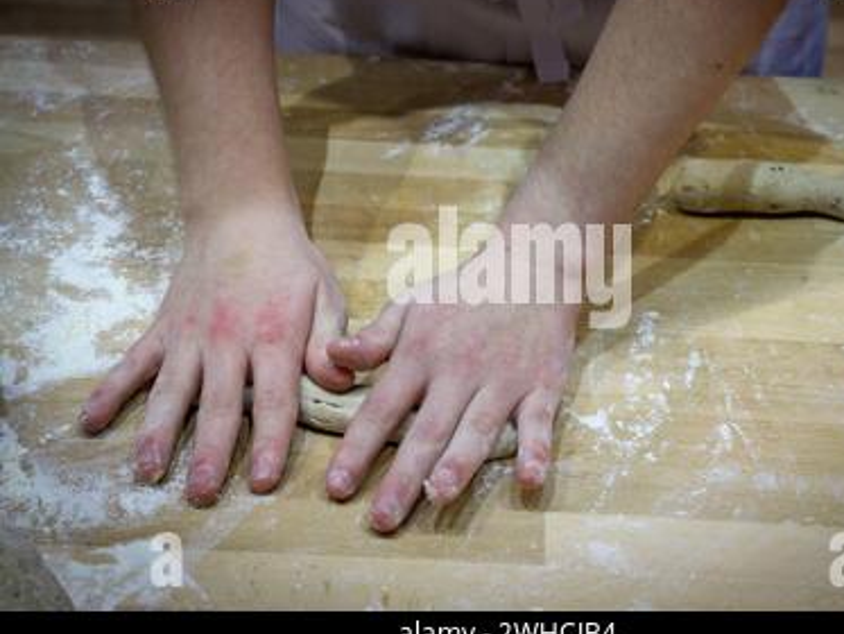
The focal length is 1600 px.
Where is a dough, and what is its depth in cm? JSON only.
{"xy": [349, 404], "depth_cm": 98.4}
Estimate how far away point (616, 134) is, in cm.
99.9
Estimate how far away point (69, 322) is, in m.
1.036
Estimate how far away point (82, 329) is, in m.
1.032
